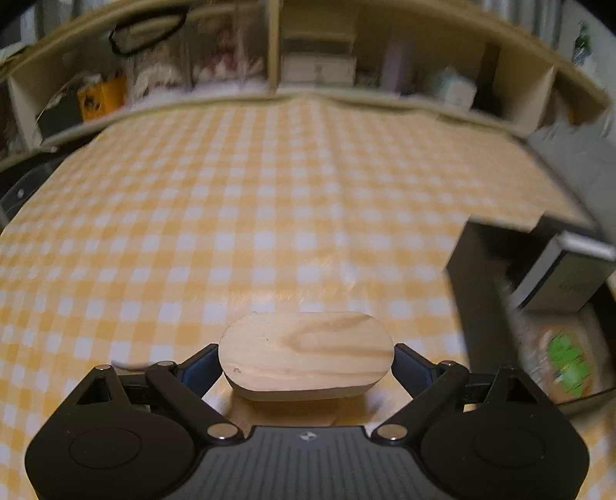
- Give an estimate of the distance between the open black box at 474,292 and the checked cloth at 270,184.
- 242 millimeters
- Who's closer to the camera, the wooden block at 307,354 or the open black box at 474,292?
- The wooden block
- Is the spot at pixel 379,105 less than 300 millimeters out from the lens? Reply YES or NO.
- NO
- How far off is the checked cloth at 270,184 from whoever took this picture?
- 316 millimeters
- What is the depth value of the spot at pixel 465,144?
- 435 millimeters
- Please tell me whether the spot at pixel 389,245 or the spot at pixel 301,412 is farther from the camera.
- The spot at pixel 389,245
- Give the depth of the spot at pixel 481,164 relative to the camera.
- 396 millimeters
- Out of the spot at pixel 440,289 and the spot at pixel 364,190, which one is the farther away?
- The spot at pixel 364,190
